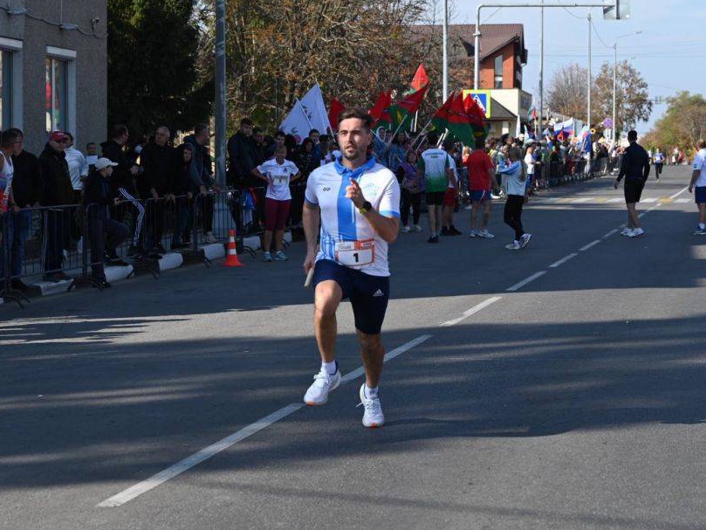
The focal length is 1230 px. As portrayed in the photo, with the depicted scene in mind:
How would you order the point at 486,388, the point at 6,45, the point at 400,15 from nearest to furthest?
the point at 486,388
the point at 6,45
the point at 400,15

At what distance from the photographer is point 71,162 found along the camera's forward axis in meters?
17.2

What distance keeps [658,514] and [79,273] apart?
37.7ft

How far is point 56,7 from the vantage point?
2244 cm

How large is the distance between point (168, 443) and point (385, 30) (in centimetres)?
3387

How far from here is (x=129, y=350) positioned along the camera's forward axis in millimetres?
10502

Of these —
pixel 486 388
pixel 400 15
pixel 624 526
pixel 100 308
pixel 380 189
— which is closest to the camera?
pixel 624 526

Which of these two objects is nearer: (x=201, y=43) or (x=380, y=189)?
(x=380, y=189)

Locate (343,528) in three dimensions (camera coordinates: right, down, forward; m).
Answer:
(-0.04, 1.16, 5.43)

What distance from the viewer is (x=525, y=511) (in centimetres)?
573

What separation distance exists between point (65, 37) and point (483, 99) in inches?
959

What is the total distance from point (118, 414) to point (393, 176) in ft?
7.68

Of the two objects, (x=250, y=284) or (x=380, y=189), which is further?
(x=250, y=284)

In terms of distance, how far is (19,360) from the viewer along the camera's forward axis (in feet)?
33.0

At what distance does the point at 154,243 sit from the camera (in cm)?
1775

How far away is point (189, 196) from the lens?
60.9ft

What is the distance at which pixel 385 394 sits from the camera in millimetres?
8524

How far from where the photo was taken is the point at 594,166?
2910 inches

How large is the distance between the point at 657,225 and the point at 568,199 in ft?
48.6

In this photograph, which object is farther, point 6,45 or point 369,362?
point 6,45

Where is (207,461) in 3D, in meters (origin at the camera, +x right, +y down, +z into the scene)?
(-0.78, 1.05, 6.60)

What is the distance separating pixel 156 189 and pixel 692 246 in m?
9.88

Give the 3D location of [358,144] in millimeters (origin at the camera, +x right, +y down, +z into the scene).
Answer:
(31, -712, 7278)
